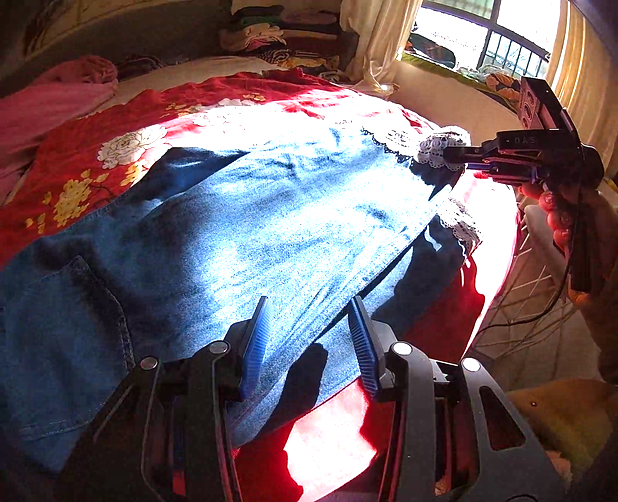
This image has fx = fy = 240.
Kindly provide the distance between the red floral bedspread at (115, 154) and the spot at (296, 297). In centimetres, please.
29.6
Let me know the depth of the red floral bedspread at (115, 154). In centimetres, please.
21.6
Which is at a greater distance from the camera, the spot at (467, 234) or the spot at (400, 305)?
spot at (467, 234)
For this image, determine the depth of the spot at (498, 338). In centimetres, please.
53.2
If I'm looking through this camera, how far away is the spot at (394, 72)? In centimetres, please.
134.4
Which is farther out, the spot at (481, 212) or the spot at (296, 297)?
spot at (481, 212)
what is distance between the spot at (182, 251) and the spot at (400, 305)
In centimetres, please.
14.4
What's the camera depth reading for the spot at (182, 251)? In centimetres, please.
12.3
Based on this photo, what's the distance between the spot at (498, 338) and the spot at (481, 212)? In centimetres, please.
57.2
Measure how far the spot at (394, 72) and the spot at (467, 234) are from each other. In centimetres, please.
178.5
